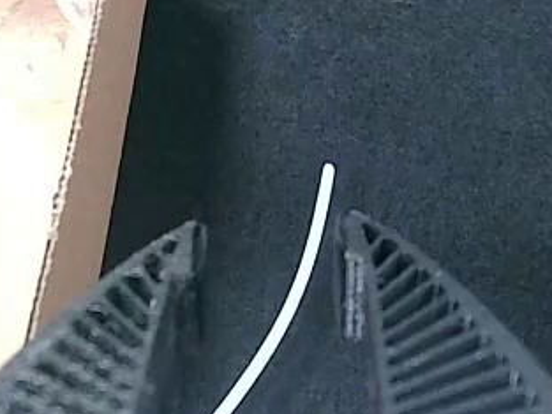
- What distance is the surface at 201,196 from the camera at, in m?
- Roughly 0.218 meters.
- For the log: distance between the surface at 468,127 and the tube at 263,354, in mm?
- Somewhere around 84 millimeters.
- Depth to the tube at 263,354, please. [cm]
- The depth is 20.1 centimeters.
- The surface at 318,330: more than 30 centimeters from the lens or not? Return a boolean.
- False
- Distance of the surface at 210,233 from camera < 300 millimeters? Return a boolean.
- True
